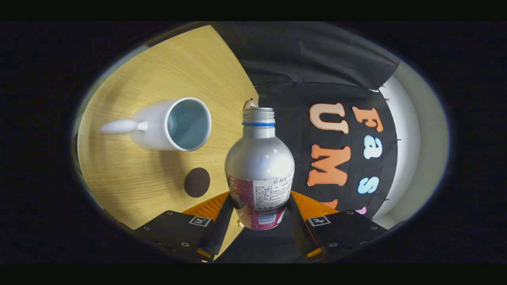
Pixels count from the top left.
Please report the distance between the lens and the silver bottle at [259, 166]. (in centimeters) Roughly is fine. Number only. 10
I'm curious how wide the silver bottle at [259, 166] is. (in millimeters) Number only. 61
